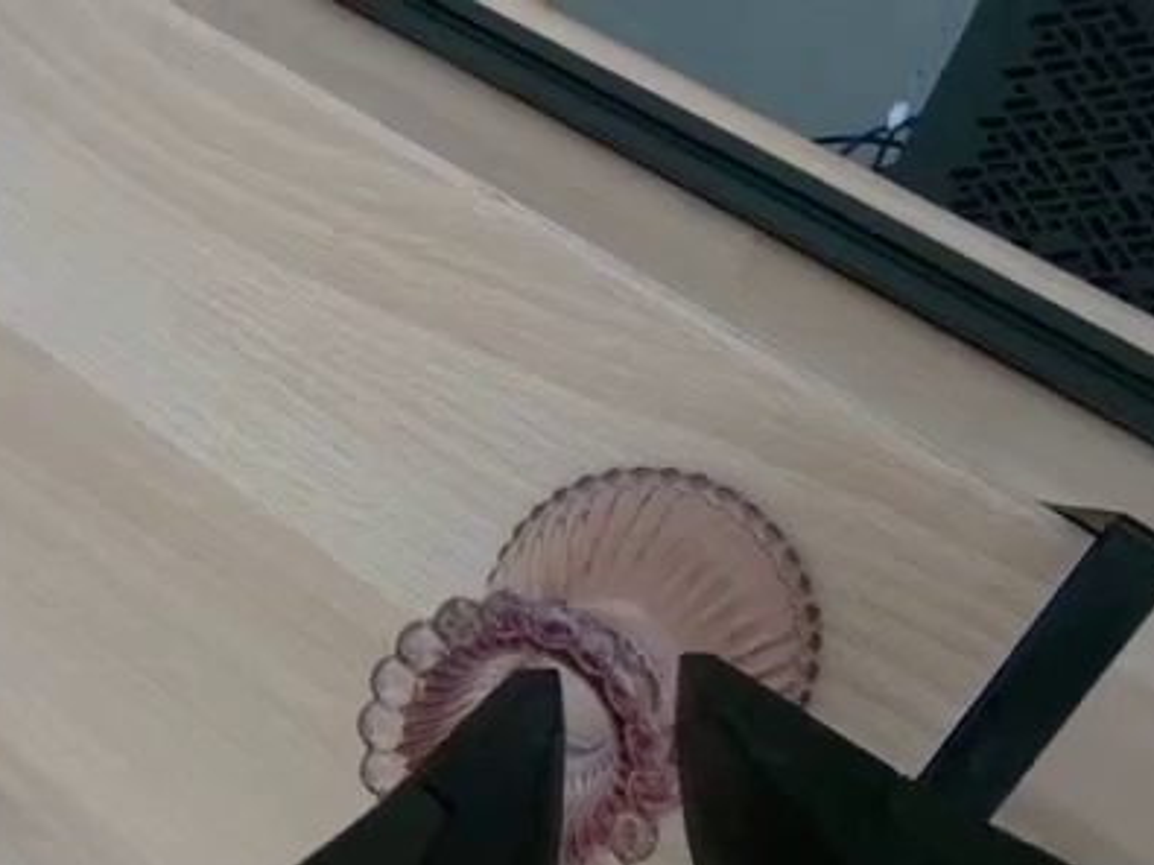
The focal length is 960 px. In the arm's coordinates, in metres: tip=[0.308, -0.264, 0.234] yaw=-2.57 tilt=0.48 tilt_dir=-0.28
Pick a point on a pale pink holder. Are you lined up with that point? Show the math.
Pale pink holder: at (673, 530)
Where the gripper would land: (722, 624)
Error right in the picture ≈ -0.007 m
Error up in the picture ≈ 0.019 m
Picture right, in the arm's axes = (cos(yaw), sin(yaw)) = (cos(-2.57), sin(-2.57)) = (-0.841, -0.541)
Picture up, in the arm's axes = (-sin(yaw), cos(yaw)) = (0.541, -0.841)
Move = error right * picture right + error up * picture up = -0.007 * (-0.841, -0.541) + 0.019 * (0.541, -0.841) = (0.016, -0.012) m
New position = tip + move = (0.308, -0.264) + (0.016, -0.012) = (0.324, -0.276) m
Distance to move = sqrt(0.016^2 + (-0.012)^2) = 0.02000 m
Lined up (within 0.02 m)? 0.02000 >= 0.02, so no
